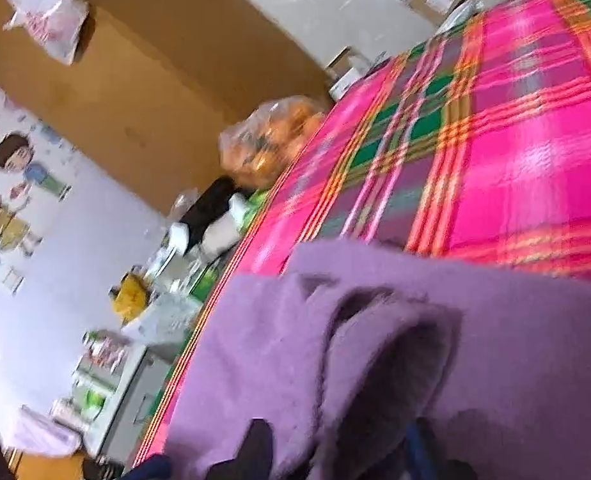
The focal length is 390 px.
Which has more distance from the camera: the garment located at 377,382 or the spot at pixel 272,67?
the spot at pixel 272,67
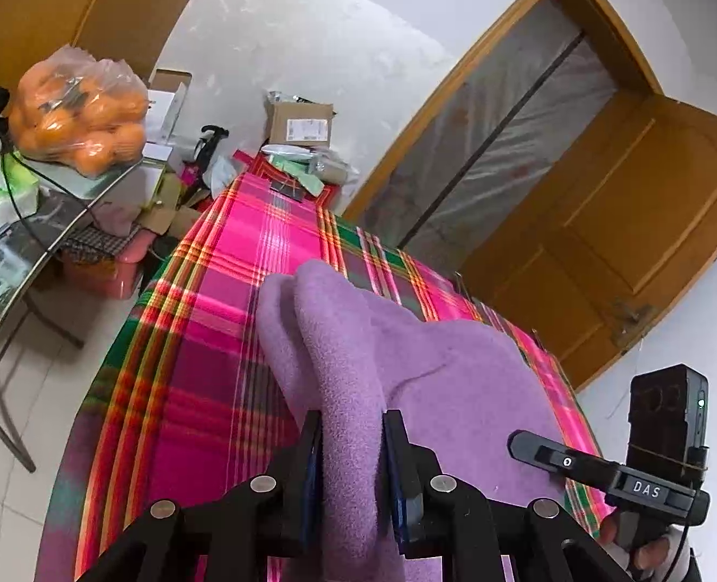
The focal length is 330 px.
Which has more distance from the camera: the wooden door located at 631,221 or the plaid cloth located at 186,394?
the wooden door
